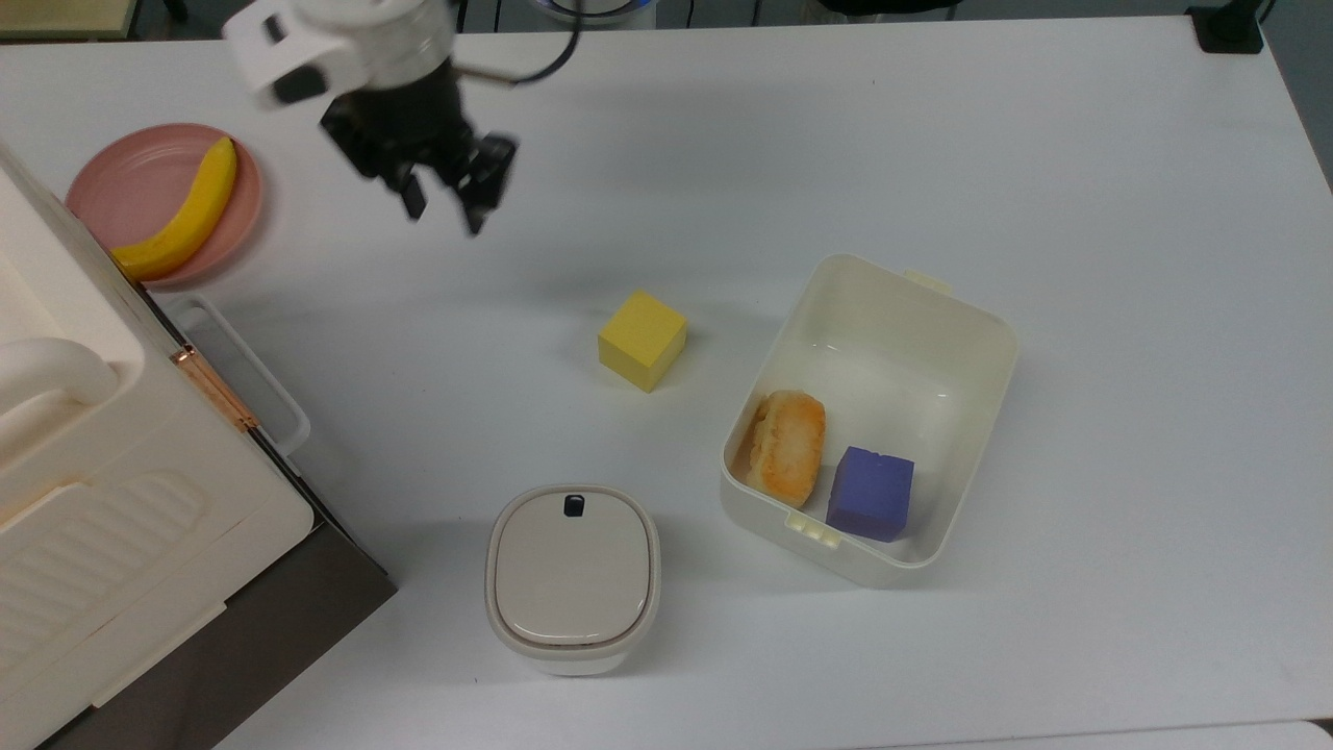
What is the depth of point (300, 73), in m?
0.516
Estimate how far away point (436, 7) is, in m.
0.523
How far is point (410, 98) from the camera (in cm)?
56.3
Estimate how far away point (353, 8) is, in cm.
49.1
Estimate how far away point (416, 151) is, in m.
0.640
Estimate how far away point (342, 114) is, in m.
0.639
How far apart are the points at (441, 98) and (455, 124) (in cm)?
2.9
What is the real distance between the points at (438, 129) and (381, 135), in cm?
3.6
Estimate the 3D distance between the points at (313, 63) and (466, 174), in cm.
15.8
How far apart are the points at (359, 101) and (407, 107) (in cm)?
3.0
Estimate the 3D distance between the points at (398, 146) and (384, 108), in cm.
6.5
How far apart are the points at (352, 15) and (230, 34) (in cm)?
8.6
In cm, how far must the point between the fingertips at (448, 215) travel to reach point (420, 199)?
2.4
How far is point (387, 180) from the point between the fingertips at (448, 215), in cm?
5.7
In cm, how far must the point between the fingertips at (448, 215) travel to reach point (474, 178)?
5.8
